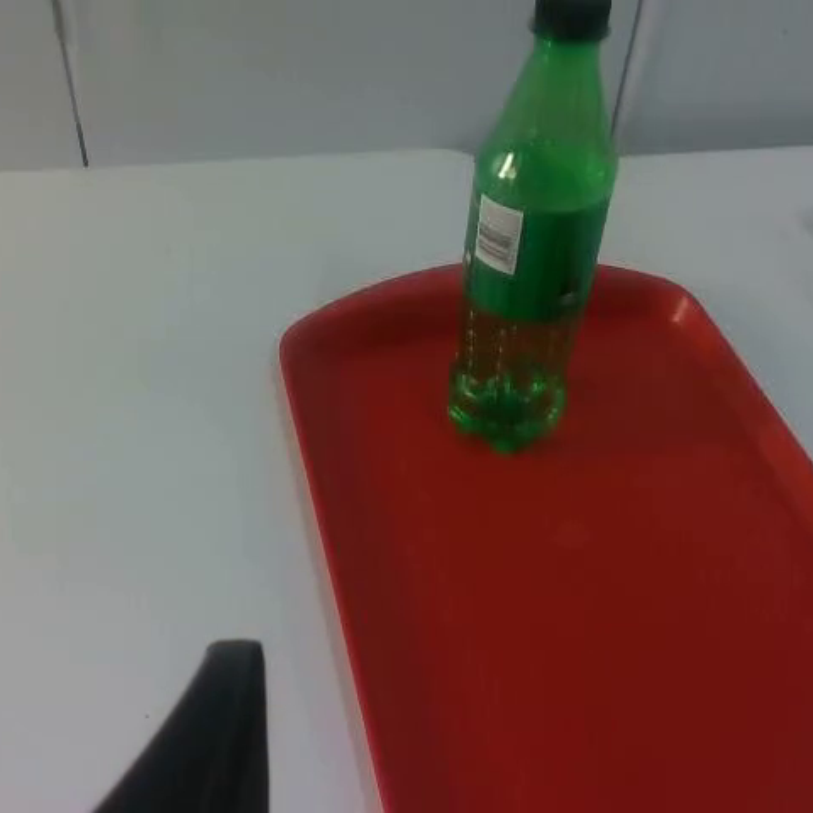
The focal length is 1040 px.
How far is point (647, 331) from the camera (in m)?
0.628
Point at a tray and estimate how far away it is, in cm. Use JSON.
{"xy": [585, 617], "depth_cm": 48.4}
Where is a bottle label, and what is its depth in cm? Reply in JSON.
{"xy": [529, 261], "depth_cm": 46.4}
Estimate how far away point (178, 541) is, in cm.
51.8
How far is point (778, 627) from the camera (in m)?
0.480
